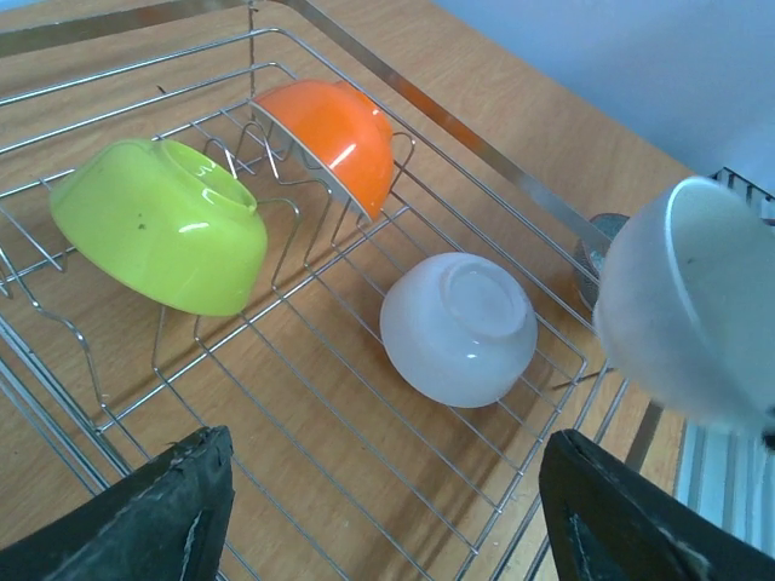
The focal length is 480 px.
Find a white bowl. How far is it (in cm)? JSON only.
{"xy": [458, 326], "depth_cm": 29.4}
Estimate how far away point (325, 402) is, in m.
0.306
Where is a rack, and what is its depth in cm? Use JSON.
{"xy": [367, 481], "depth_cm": 29.8}
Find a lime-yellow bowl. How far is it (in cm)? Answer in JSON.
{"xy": [151, 211], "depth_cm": 21.5}
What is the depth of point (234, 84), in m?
0.465
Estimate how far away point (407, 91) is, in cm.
36.9
